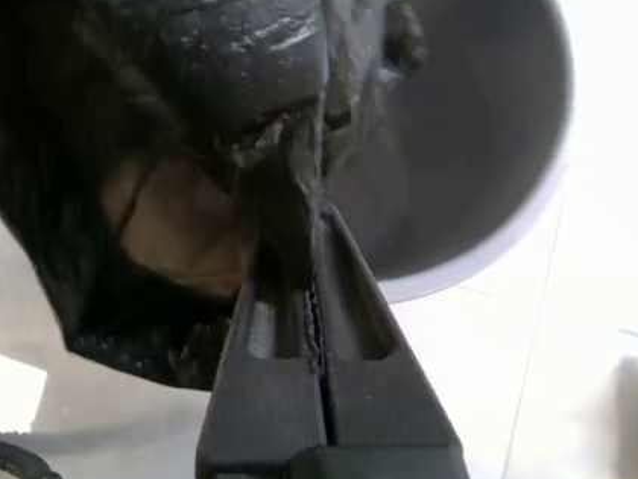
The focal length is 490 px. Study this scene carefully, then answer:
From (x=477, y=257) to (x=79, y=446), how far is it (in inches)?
15.00

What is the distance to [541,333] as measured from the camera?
1.698 ft

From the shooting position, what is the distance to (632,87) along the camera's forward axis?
1.837 feet

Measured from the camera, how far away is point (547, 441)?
1.642ft

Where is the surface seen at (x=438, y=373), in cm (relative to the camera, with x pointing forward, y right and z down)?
(50.5, 11.7, 13.1)

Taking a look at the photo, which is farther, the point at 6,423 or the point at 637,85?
the point at 637,85

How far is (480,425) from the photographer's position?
498mm

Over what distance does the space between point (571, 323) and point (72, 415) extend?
19.21 inches

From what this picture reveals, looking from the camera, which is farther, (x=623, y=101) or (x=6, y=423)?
(x=623, y=101)

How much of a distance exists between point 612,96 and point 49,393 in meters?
0.641

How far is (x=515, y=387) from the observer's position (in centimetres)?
50.7

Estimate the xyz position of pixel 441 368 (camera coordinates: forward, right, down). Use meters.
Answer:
(0.505, 0.120, 0.127)

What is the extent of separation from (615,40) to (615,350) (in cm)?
33.0

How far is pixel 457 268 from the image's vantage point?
0.833ft

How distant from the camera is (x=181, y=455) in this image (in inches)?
17.26

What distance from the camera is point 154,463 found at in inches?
17.04

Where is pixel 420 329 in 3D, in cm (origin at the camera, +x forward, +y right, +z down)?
(51.0, 10.0, 8.9)

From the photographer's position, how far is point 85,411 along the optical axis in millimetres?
429

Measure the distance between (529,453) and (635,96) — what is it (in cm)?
38.6

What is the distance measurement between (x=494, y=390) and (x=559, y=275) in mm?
133
